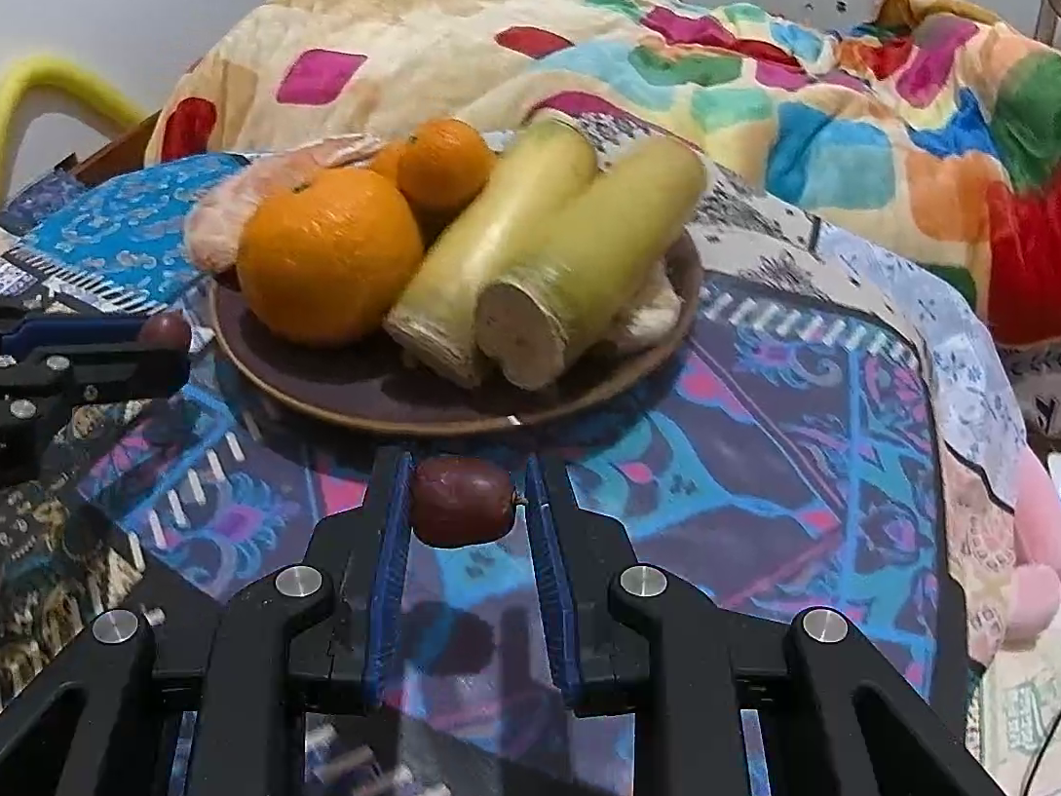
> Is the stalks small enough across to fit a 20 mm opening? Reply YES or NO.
NO
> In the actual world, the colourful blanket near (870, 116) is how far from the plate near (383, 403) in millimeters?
About 553 mm, straight-line.
